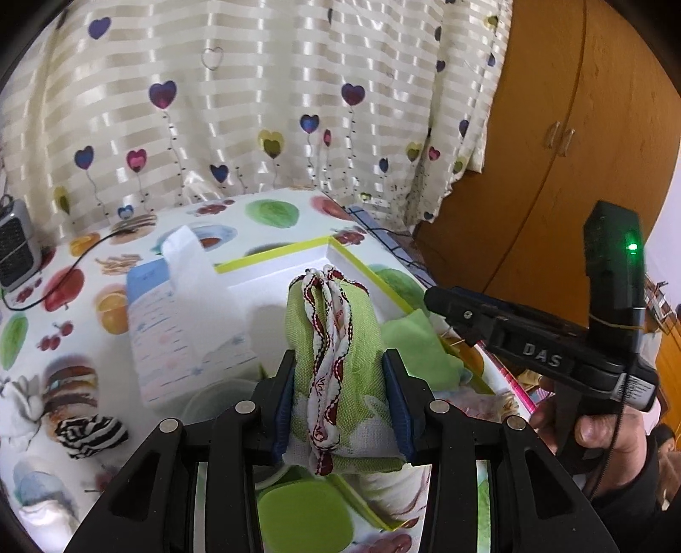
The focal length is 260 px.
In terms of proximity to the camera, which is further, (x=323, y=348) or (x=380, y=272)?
(x=380, y=272)

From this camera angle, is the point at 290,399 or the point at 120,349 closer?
the point at 290,399

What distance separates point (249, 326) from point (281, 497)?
17.0 cm

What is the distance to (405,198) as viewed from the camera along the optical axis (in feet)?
2.93

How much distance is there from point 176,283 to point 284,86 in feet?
1.64

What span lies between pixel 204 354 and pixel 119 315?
0.18 meters

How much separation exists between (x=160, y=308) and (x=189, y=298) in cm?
2.6

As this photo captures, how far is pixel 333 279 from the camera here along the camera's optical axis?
135 mm

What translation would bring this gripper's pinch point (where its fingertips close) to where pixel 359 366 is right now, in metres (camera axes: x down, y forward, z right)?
(-0.003, -0.028, 0.008)

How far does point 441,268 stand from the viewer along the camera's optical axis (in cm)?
103.6

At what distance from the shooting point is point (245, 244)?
0.34 metres

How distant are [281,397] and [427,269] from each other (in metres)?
0.71

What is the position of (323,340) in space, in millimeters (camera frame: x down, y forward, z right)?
(21, 106, -7)

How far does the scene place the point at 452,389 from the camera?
18.4 centimetres

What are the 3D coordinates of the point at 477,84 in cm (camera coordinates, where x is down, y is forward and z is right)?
(-63.8, 54.6, 42.9)

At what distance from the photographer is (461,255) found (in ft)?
3.10

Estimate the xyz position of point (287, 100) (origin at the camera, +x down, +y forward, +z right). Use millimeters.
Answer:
(-409, 454, -115)

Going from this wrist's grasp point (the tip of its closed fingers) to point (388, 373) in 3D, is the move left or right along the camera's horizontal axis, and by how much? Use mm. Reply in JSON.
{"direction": "right", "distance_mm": 20}

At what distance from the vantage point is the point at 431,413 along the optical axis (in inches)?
2.83

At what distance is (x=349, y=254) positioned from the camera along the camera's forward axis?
1.021 feet

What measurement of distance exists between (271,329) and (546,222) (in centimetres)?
85.1

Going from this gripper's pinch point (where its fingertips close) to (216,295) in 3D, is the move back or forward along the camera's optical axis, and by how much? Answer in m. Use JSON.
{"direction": "forward", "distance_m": 0.026}

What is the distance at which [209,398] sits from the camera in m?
0.13

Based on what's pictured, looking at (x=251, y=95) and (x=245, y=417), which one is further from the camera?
(x=251, y=95)

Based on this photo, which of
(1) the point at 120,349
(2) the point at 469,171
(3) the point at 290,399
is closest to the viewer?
(3) the point at 290,399

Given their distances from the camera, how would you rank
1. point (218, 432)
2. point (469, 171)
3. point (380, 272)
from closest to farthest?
point (218, 432), point (380, 272), point (469, 171)

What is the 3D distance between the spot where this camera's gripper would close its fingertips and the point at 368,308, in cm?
2.9
